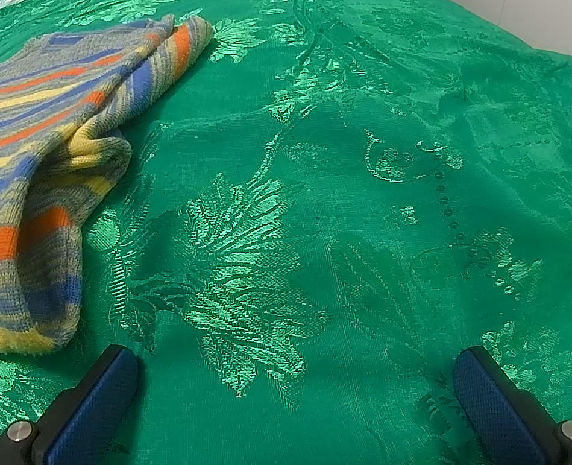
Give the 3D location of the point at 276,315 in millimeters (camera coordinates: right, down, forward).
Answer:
(-2, 20, 88)

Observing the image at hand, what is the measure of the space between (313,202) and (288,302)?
32mm

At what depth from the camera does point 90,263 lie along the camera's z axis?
98mm

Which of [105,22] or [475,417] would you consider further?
[105,22]

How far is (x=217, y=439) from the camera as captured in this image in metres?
0.070

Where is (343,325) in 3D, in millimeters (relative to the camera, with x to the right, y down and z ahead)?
(14, 23, 87)

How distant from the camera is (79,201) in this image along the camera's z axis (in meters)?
0.105

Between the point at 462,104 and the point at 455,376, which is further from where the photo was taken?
the point at 462,104

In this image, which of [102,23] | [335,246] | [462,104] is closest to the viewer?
[335,246]

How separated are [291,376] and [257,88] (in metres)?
0.119

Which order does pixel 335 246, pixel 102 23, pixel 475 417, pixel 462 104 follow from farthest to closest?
pixel 102 23 → pixel 462 104 → pixel 335 246 → pixel 475 417

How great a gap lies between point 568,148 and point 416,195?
3.66 inches

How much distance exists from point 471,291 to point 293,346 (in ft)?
0.169

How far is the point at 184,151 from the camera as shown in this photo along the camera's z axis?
0.122 m

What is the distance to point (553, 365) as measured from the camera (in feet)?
0.250

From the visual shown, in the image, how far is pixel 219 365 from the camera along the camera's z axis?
0.082m

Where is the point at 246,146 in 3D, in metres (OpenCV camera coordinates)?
(-0.013, -0.029, 0.122)

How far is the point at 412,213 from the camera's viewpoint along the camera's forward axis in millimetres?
107

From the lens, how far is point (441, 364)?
0.268 ft

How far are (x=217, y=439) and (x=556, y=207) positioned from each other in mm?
128

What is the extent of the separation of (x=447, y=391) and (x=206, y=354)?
0.194 feet

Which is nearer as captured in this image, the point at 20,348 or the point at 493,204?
the point at 20,348

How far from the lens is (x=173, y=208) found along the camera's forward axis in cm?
10.8
